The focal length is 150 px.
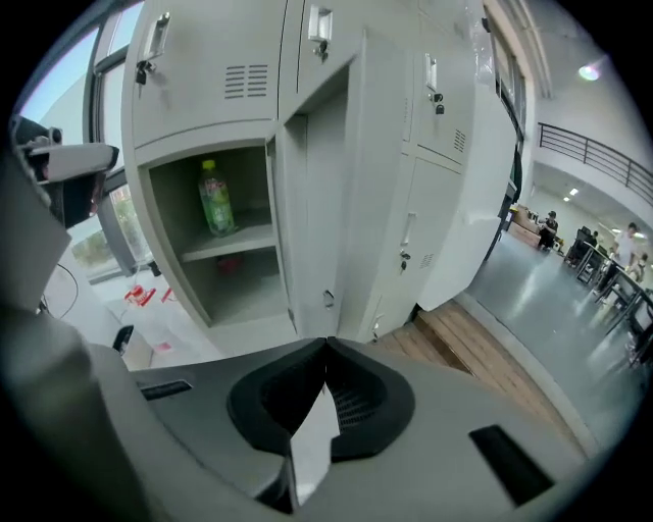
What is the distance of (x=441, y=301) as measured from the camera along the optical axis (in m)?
0.726

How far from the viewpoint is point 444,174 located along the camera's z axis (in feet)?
1.195

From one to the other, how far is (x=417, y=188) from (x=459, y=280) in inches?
27.99

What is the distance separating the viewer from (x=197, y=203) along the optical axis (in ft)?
1.308

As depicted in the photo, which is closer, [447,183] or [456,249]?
[447,183]

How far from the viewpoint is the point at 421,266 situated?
0.564 metres

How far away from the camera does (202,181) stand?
28.7 centimetres

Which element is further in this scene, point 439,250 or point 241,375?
point 439,250

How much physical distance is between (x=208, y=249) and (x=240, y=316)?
0.215 m

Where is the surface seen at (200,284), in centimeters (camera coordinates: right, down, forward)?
(-36.5, 7.1, 37.4)

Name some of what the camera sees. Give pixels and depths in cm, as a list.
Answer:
- green bottle (215, 197): 31.1 cm

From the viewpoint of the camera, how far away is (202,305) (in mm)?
360

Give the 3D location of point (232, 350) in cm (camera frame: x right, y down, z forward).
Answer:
(-32.2, 30.8, 43.8)

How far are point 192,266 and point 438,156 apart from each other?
29.22 inches

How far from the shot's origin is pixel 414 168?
32.5 cm

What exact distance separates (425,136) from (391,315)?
0.715 m

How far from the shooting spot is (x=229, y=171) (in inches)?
19.84

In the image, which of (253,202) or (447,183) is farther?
(253,202)
